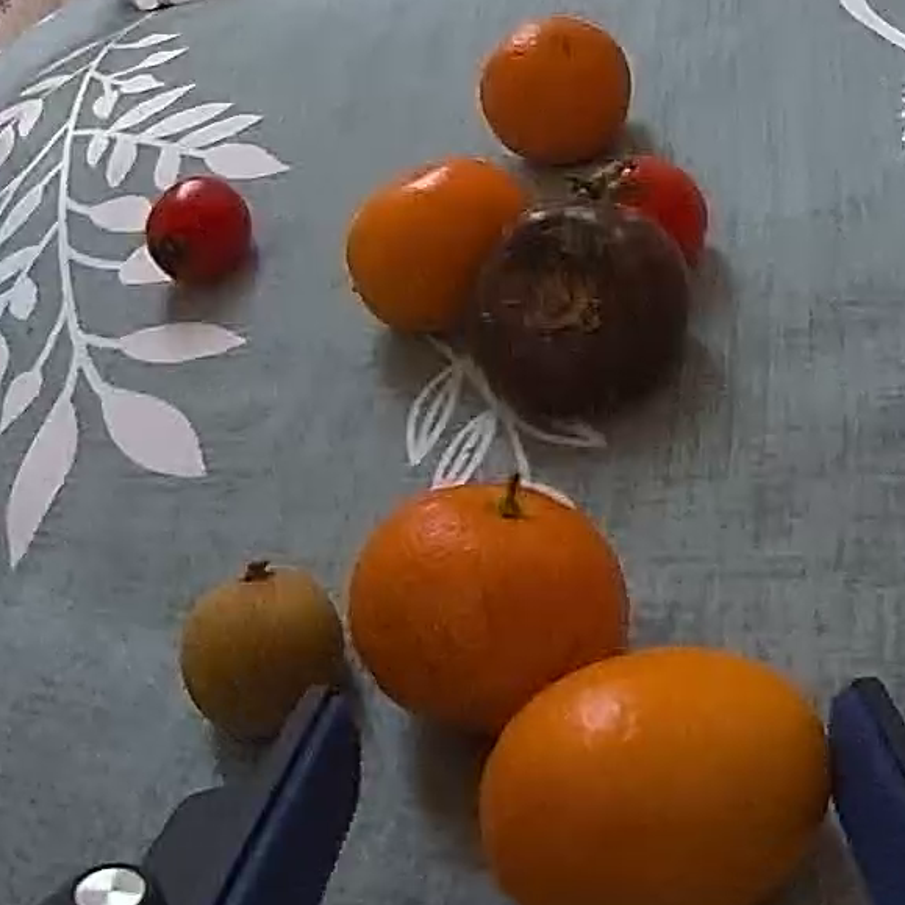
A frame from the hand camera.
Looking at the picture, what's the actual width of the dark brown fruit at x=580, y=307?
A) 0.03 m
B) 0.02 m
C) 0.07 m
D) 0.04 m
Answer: D)
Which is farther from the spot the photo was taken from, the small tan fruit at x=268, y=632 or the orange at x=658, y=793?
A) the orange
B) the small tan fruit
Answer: B)
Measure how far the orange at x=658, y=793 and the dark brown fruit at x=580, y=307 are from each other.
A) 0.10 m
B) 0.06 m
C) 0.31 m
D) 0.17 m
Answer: A)
